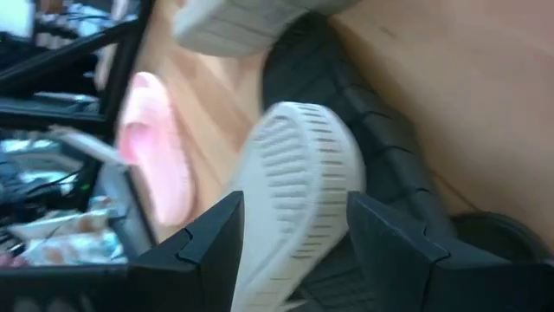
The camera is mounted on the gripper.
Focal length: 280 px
Q: How far ahead of your fingertips is the grey-white slide at x=300, y=170, counting only the way the gripper faces?
A: About 0.03 m, forward only.
Q: Say whether the arm needs to shift left or right to align with the black slide at x=312, y=74.
A: For the black slide at x=312, y=74, it's right.
Q: need the TCP aimed at the black slide at x=312, y=74, camera frame up or down?
A: Up, in its own frame.
Q: Guess how far the black slide at x=312, y=74 is from the lens.
A: It's 0.19 m away.
